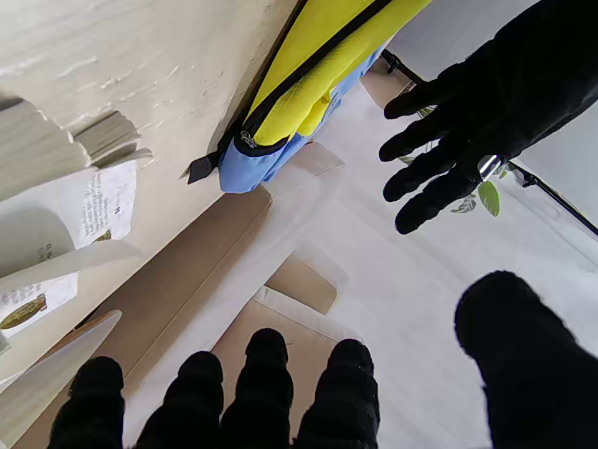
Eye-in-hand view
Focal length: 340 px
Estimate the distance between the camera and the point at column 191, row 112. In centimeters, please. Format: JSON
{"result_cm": 23.2}

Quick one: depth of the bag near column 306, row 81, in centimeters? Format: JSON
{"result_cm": 28.3}

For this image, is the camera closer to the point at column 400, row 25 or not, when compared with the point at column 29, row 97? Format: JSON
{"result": false}

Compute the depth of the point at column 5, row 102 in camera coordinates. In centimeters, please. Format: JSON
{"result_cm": 10.6}

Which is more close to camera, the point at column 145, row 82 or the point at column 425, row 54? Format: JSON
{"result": "point at column 145, row 82"}

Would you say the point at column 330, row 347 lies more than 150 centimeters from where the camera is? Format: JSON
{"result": false}

